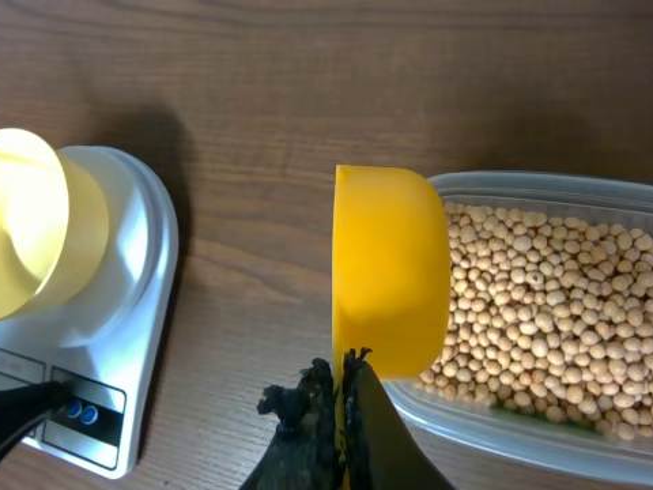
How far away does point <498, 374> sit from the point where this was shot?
The depth is 0.204 meters.
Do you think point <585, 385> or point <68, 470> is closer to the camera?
Closer: point <585, 385>
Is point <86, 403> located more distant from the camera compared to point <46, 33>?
No
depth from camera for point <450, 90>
0.281 meters or so.
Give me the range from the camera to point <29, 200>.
Roughly 0.308 meters from the viewpoint.
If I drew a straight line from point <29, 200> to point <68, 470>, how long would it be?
About 0.197 meters.
